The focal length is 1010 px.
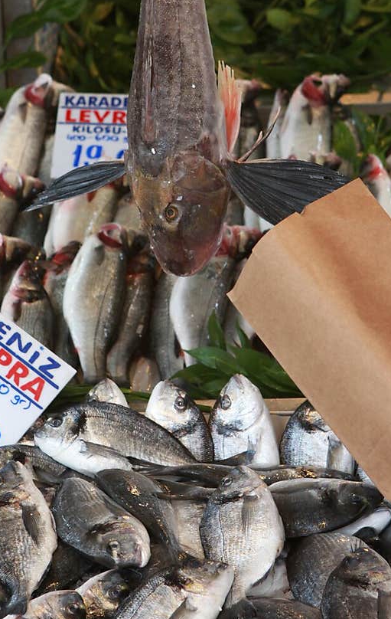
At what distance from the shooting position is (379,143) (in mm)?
4029

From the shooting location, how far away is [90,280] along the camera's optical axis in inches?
122

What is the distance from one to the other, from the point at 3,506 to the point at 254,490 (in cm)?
52

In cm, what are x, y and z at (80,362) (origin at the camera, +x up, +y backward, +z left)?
(-16, -300, 34)

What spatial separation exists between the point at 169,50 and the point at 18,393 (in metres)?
1.08

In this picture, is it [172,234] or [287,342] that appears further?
[172,234]

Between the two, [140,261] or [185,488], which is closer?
[185,488]

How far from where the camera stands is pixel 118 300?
10.1 ft

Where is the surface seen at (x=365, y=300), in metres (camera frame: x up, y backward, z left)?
(0.01, -1.54, -0.26)

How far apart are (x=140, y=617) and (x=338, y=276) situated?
0.74 m

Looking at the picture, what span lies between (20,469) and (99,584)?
1.12ft

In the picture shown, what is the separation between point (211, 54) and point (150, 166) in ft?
0.80

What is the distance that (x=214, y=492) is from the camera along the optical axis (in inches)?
84.2

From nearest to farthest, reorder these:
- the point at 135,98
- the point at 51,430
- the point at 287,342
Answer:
1. the point at 287,342
2. the point at 135,98
3. the point at 51,430

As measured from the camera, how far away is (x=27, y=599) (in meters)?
1.91

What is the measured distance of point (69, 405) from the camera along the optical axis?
9.23 feet

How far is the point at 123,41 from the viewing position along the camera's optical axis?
5.08 m

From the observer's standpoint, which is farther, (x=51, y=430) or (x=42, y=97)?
(x=42, y=97)

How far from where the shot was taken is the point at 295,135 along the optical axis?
3.74 metres

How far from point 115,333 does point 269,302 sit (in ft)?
5.07

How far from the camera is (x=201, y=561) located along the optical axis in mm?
1946

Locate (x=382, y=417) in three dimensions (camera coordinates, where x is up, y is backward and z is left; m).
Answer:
(-0.16, -1.54, -0.28)

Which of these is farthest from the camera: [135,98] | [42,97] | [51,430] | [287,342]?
[42,97]
